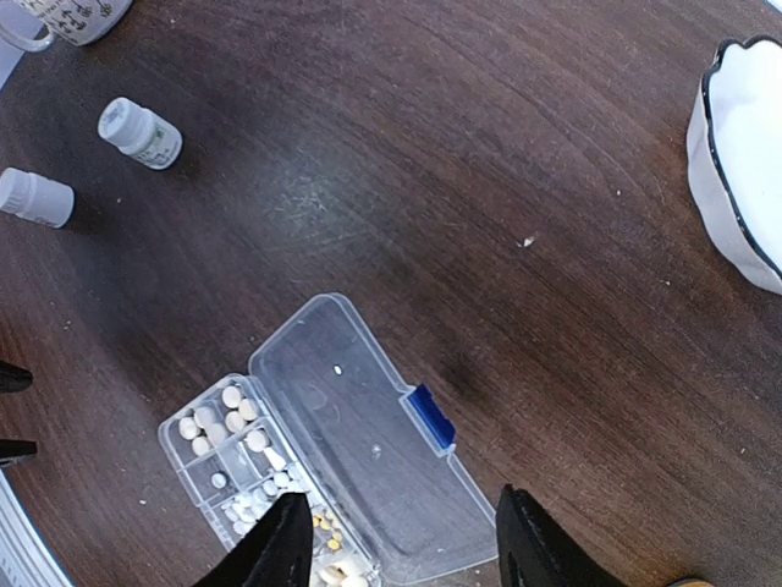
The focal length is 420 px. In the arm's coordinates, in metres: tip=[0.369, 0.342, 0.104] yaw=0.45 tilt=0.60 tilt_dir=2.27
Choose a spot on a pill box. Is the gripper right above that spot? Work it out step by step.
Pill box: pixel (362, 440)
Going straight down, the gripper lands at: (436, 443)
Offset right in the picture ~ -0.035 m
Offset up in the picture ~ 0.001 m
Picture right, in the arm's axes = (cos(yaw), sin(yaw)) = (cos(0.45), sin(0.45)) = (0.900, 0.435)
Picture up, in the arm's axes = (-sin(yaw), cos(yaw)) = (-0.435, 0.900)
Move = offset right * picture right + offset up * picture up = -0.035 * (0.900, 0.435) + 0.001 * (-0.435, 0.900) = (-0.032, -0.014) m
Goal = tip + move = (0.369, 0.342) + (-0.032, -0.014) = (0.337, 0.328) m
Length of the move = sqrt((-0.032)**2 + (-0.014)**2) = 0.035 m
Lined up (within 0.02 m)? 0.035 >= 0.02, so no
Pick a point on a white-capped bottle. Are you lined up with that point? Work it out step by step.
White-capped bottle: pixel (131, 127)
Going straight down, the gripper lands at: (436, 443)
Offset right in the picture ~ -0.151 m
Offset up in the picture ~ 0.159 m
Picture right, in the arm's axes = (cos(yaw), sin(yaw)) = (cos(0.45), sin(0.45)) = (0.900, 0.435)
Picture up, in the arm's axes = (-sin(yaw), cos(yaw)) = (-0.435, 0.900)
Move = offset right * picture right + offset up * picture up = -0.151 * (0.900, 0.435) + 0.159 * (-0.435, 0.900) = (-0.205, 0.077) m
Goal = tip + move = (0.369, 0.342) + (-0.205, 0.077) = (0.164, 0.419) m
Length of the move = sqrt((-0.205)**2 + 0.077**2) = 0.219 m
Lined up (within 0.02 m)? 0.219 >= 0.02, so no
